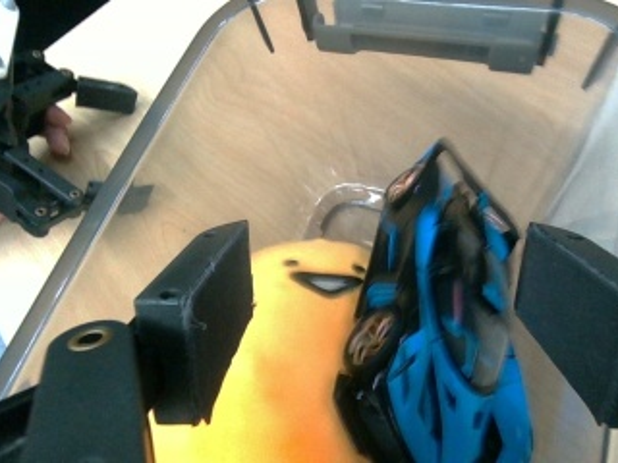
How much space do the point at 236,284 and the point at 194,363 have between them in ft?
0.079

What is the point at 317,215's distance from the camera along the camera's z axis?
0.269 meters

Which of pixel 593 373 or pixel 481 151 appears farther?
pixel 481 151

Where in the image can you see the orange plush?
(273,384)

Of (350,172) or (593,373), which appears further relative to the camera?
(350,172)

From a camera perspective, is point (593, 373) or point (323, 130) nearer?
point (593, 373)

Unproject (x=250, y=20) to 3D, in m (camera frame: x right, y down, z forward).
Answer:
(-0.025, -0.090, 0.181)

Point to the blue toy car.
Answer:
(441, 338)

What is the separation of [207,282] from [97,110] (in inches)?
13.45

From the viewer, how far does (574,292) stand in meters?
0.079

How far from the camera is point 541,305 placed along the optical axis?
0.090 metres

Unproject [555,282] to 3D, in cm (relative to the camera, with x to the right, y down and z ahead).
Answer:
(5.3, 1.1, 8.6)

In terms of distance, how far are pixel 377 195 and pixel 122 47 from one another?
28.2 cm

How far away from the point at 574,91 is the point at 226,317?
275 mm

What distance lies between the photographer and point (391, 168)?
26.9cm

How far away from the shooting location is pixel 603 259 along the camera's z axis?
0.257 ft

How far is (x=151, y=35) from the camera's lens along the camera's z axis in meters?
0.384

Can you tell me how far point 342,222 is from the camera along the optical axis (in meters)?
0.262

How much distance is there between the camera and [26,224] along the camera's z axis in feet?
0.818
